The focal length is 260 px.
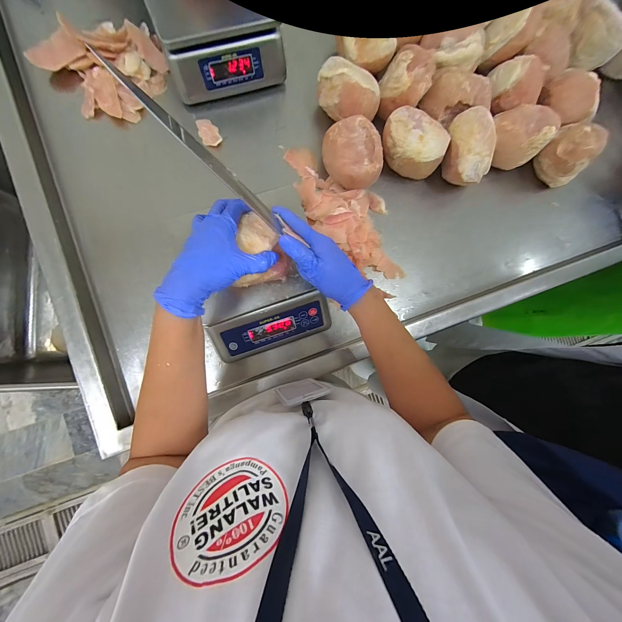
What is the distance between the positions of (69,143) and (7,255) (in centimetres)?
80.8

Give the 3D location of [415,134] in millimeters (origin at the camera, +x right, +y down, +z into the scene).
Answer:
(208, -354, 524)

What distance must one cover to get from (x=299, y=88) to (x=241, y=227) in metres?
0.495

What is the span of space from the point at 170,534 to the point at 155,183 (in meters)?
0.592

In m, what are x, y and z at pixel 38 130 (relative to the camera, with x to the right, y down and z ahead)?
(-0.525, -0.348, 0.504)

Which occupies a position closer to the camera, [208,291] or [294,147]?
[208,291]

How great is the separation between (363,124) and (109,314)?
2.032ft

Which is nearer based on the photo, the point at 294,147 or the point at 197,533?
the point at 197,533

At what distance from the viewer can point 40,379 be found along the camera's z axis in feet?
3.418

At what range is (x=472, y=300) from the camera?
0.559 m

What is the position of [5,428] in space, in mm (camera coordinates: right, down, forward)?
(-1402, 537, 1202)

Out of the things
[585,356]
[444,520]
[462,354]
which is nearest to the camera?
[444,520]

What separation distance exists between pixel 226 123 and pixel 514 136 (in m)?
0.621

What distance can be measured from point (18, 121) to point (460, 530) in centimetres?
84.0

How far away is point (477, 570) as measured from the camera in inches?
5.94

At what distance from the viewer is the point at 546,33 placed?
1.956 ft

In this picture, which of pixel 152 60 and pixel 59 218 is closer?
pixel 59 218

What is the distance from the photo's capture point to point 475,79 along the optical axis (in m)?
0.560

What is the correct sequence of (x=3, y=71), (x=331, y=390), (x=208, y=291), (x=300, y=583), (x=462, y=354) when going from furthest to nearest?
(x=462, y=354) > (x=3, y=71) > (x=331, y=390) > (x=208, y=291) > (x=300, y=583)

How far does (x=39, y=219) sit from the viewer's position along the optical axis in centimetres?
45.4

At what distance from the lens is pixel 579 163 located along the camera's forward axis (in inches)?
22.83

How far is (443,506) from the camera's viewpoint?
0.187 m

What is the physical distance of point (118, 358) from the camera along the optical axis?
1.639 ft
